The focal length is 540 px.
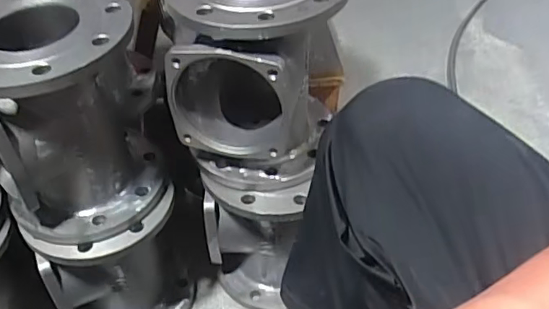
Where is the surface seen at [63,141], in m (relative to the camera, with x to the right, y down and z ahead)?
(-0.249, -0.015, 0.613)

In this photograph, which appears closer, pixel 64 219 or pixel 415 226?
pixel 415 226

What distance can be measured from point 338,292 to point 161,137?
0.61 m

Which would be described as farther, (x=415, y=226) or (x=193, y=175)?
(x=193, y=175)

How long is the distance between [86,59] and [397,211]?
1.089ft

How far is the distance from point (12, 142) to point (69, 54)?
12.0 cm

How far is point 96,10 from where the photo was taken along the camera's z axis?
596 millimetres

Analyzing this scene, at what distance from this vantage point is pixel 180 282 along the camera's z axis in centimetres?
89.8

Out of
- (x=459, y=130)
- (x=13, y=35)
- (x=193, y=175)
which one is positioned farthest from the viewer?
(x=193, y=175)

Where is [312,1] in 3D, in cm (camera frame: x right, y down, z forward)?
(3.9, -16.6, 59.8)

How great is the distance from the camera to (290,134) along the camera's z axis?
0.71 metres

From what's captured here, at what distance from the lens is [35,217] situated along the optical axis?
663 millimetres

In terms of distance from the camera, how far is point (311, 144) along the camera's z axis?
776 mm

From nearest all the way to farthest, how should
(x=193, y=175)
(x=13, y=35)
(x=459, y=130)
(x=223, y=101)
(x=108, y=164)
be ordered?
(x=459, y=130) < (x=13, y=35) < (x=108, y=164) < (x=223, y=101) < (x=193, y=175)

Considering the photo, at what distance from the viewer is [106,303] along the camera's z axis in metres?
0.84

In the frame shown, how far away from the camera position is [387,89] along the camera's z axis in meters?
0.49

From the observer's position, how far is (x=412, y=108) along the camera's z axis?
18.92 inches

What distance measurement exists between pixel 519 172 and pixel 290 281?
0.32 m

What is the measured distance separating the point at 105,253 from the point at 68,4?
0.31 meters

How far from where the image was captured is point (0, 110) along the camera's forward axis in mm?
554

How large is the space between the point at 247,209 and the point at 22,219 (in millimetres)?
294

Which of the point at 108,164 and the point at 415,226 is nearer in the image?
the point at 415,226

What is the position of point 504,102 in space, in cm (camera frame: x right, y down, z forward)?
(51.8, -11.6, 129.8)
